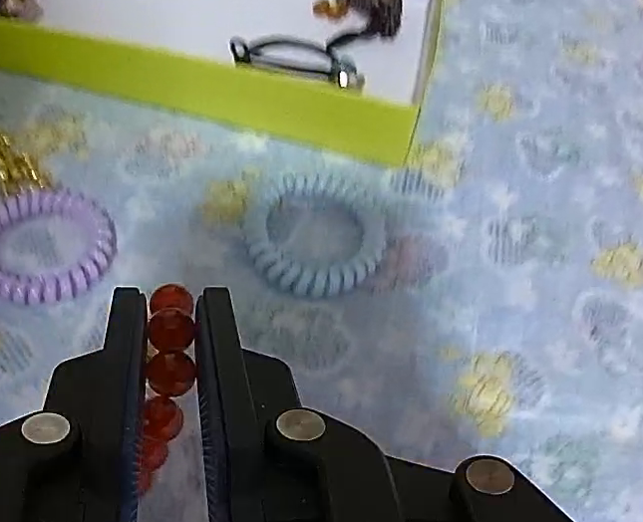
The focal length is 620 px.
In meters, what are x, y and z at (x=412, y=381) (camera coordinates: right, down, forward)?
(0.030, 0.039, 0.197)

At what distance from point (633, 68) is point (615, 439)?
241 mm

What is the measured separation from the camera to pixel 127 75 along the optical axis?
0.808ft

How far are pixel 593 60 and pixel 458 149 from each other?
14.1cm

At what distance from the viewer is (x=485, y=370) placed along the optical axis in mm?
201

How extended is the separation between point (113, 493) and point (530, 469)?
0.15 metres

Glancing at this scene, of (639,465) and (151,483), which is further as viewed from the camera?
(639,465)

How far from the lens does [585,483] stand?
18.0 centimetres

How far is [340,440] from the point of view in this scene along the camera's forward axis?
7.8 centimetres

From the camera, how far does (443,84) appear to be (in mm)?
294

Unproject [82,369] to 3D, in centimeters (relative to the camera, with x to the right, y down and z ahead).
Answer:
(-3.6, 1.7, 8.8)

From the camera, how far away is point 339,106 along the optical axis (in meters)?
0.23

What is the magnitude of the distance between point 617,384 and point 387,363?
89mm

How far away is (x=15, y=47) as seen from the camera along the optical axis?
247 mm

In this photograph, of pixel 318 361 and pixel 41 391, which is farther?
pixel 318 361

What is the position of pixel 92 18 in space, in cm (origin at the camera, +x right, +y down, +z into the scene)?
(-12.1, -13.0, 29.4)

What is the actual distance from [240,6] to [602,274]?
0.23 metres

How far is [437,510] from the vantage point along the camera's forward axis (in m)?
0.07

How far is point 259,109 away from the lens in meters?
0.24

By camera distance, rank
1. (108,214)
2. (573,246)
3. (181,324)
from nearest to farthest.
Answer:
(181,324), (108,214), (573,246)

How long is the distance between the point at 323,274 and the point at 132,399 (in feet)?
0.43

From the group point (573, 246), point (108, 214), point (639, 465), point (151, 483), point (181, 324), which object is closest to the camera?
point (181, 324)

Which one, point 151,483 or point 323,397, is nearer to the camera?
point 151,483
